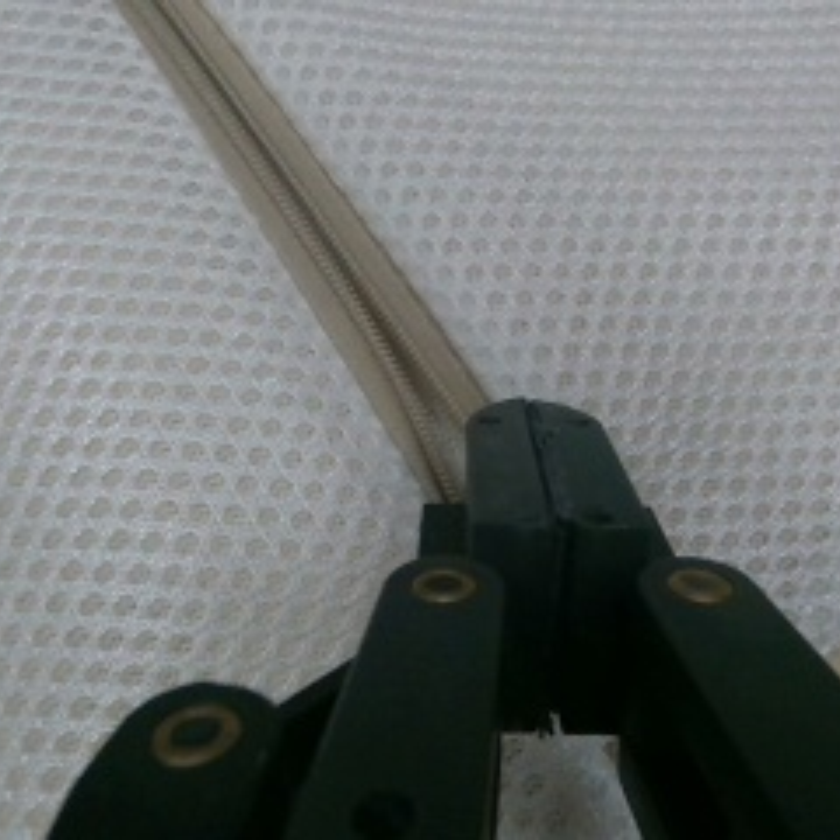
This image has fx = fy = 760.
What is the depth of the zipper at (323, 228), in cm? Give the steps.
Actual size: about 1.4 cm
Edge pixels: (280, 255), (354, 209)
Size in the image = sqrt((354 - 280)^2 + (255 - 209)^2) = 87 px
Depth = focal length * actual size / size in the image = 760 * 1.4 / 87 = 12.2 cm
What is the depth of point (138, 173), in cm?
12.3
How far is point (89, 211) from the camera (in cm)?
12.1
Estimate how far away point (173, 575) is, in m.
0.108
